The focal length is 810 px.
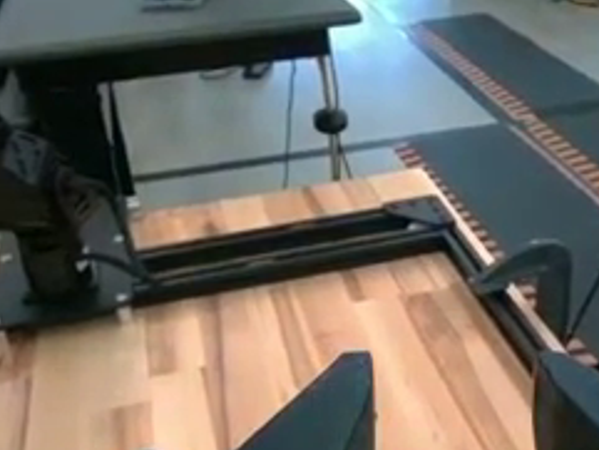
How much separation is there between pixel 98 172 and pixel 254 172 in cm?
188.9

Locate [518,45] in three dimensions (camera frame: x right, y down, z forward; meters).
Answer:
(1.084, -0.882, 3.902)

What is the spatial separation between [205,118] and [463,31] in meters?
1.520

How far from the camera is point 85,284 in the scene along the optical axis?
2.498 feet

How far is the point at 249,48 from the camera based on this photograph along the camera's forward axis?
3.436 feet

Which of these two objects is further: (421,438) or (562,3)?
(562,3)

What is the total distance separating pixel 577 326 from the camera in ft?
6.636

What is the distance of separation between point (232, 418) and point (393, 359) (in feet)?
0.464

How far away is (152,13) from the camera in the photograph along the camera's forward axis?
1.094 m

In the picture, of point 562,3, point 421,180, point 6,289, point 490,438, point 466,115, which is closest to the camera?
point 490,438

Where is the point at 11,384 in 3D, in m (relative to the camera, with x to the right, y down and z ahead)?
(-0.232, 0.130, 0.681)

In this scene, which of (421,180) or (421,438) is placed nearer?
(421,438)

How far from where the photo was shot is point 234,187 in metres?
2.917

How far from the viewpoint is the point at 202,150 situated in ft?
10.523

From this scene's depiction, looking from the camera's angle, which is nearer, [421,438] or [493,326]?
[421,438]

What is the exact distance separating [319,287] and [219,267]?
0.099 metres

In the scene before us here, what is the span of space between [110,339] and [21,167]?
16.7 cm

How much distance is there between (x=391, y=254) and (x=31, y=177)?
0.338 m

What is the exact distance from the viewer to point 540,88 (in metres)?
3.437

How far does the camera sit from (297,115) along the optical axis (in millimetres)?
3427

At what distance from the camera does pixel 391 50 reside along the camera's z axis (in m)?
3.982

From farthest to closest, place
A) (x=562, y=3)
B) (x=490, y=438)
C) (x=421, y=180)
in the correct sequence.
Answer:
(x=562, y=3), (x=421, y=180), (x=490, y=438)

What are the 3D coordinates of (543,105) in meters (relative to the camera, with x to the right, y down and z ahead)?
(1.008, -0.492, 3.249)
